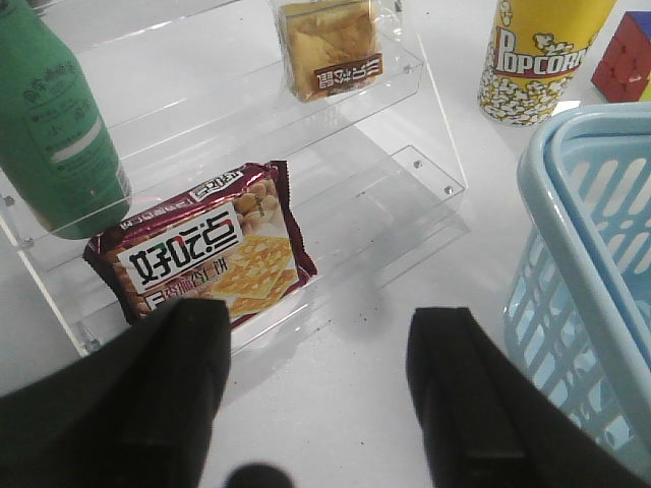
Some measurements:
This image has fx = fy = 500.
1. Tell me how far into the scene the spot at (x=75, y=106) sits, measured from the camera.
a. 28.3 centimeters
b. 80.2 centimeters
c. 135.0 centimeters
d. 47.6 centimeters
a. 28.3 centimeters
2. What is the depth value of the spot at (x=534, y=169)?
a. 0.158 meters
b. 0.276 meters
b. 0.276 meters
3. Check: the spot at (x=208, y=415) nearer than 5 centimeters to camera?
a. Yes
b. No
b. No
